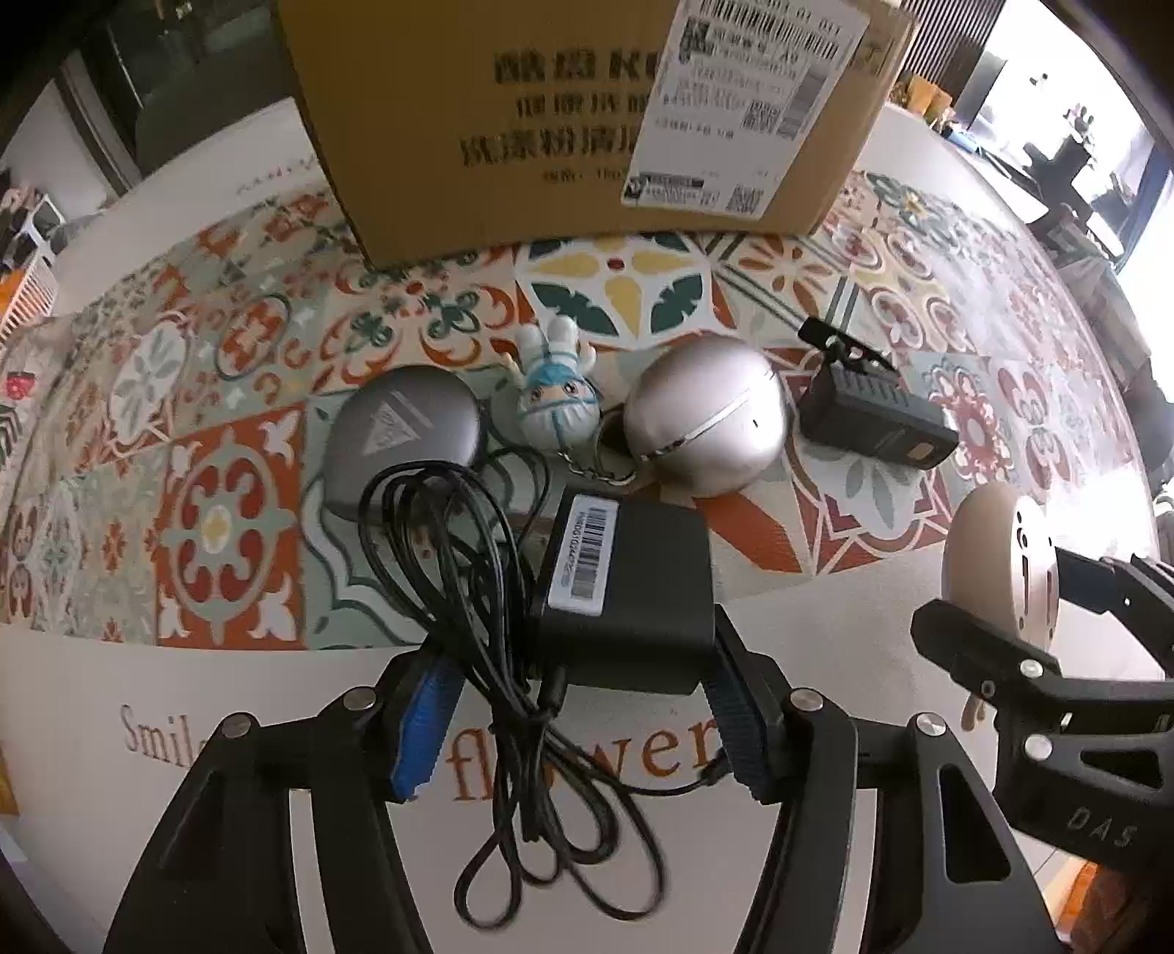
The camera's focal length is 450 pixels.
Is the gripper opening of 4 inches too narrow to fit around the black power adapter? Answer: no
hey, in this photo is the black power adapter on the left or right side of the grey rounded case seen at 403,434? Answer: right
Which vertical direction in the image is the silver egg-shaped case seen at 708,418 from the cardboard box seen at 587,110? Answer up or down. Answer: down
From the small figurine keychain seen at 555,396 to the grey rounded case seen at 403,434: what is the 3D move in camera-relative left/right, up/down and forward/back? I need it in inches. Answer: left 1.8 inches, down 0.5 inches, back 0.3 inches
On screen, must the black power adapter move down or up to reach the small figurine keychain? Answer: up
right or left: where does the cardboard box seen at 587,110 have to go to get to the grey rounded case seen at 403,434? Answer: left
